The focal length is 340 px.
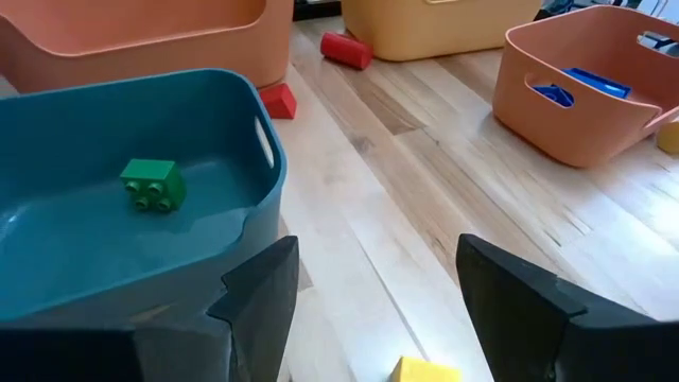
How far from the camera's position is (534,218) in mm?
278

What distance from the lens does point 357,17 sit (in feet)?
1.49

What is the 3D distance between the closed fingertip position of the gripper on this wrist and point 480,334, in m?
0.04

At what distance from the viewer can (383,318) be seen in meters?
0.22

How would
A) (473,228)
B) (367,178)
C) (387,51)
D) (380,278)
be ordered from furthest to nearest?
(387,51) > (367,178) > (473,228) > (380,278)

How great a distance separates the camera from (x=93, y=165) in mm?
260

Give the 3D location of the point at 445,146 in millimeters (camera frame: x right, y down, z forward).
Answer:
(98, -45, 334)

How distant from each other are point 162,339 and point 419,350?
19.1cm

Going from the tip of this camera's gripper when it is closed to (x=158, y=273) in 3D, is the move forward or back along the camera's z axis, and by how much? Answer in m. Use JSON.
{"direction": "forward", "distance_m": 0.065}

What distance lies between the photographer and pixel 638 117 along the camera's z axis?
0.26 meters

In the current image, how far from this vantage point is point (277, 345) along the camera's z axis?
0.281ft

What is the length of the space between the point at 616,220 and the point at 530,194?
6.8 cm

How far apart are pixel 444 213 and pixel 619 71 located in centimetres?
32.2

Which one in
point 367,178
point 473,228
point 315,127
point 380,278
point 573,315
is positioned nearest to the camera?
point 573,315

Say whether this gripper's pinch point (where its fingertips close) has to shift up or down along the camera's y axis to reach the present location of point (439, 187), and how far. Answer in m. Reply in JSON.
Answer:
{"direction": "up", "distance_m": 0.024}

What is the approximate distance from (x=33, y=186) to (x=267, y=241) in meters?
0.19

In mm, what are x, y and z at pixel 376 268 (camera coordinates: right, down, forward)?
(22, 52, 240)

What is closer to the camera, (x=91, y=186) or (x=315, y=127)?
(x=91, y=186)

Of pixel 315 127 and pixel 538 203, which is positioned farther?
pixel 315 127

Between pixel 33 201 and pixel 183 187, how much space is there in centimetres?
10.8

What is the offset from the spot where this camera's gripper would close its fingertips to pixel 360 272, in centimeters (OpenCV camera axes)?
(0.1, 3.6, 12.9)

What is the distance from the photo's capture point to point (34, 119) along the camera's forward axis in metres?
0.23

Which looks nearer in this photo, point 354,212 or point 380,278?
point 380,278

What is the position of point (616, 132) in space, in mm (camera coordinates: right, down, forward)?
(220, -50, 276)

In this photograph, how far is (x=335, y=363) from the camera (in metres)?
0.20

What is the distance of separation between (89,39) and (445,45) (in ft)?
1.43

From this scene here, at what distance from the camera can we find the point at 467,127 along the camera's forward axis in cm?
35.7
